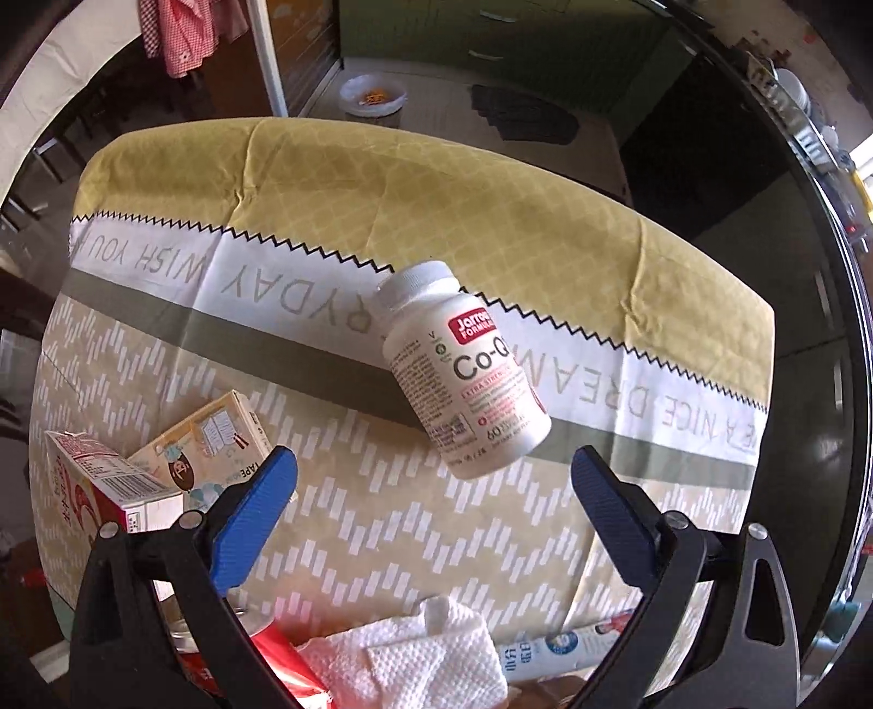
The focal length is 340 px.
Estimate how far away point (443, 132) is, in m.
1.083
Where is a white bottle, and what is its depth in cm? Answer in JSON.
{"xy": [453, 365], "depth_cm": 11.7}
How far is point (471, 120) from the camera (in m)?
1.119
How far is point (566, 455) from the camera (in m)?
0.162
